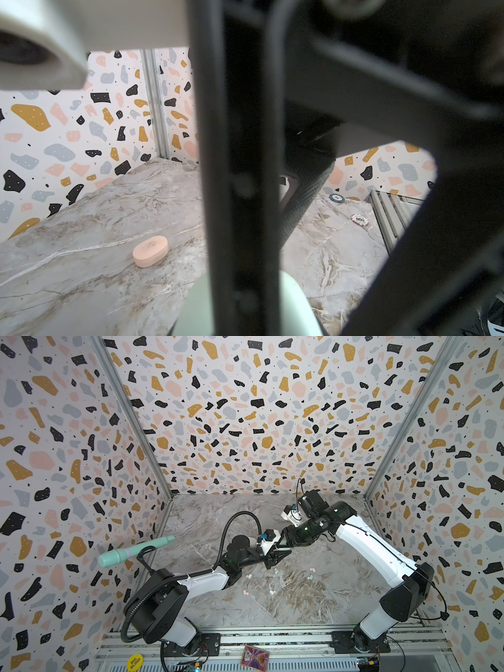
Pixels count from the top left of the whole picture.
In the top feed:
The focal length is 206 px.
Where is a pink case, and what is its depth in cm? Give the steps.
Location: (150, 252)
Edges: (145, 240), (157, 262)
Span in pixels = sqrt((157 - 145)^2 + (262 - 240)^2) = 25 px
True span: about 4.3 cm
Depth = focal length * true span / span in pixels = 206 * 4.3 / 25 = 35.4 cm
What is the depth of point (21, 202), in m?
0.421
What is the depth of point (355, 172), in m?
0.628
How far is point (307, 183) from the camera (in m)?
0.101
